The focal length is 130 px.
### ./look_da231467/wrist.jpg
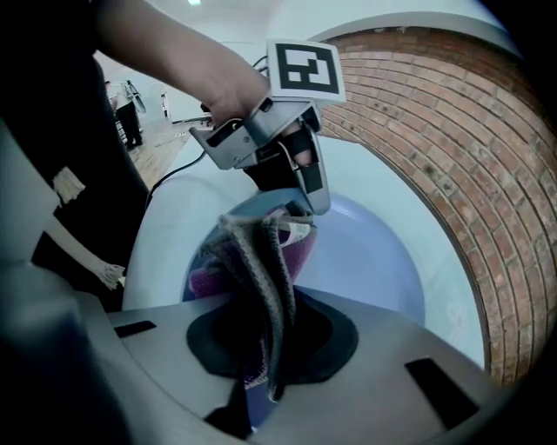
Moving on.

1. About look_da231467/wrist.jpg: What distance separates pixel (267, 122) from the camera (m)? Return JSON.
{"estimate_m": 0.088}
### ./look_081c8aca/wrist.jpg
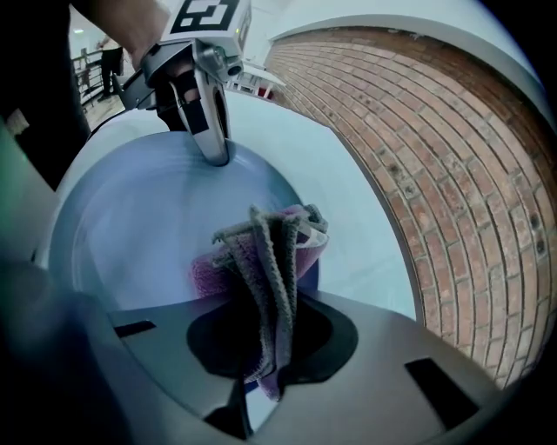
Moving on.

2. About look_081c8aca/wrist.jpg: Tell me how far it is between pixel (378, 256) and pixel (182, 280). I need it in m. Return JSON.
{"estimate_m": 0.308}
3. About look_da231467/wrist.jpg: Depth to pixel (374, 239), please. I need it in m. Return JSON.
{"estimate_m": 0.155}
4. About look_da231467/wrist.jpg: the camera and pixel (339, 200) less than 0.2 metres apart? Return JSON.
{"estimate": true}
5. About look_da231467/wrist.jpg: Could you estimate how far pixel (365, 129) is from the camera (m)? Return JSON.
{"estimate_m": 0.548}
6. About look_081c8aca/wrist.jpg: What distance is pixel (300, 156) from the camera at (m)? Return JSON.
{"estimate_m": 0.260}
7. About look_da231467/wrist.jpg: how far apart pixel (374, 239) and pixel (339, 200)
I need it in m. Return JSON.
{"estimate_m": 0.073}
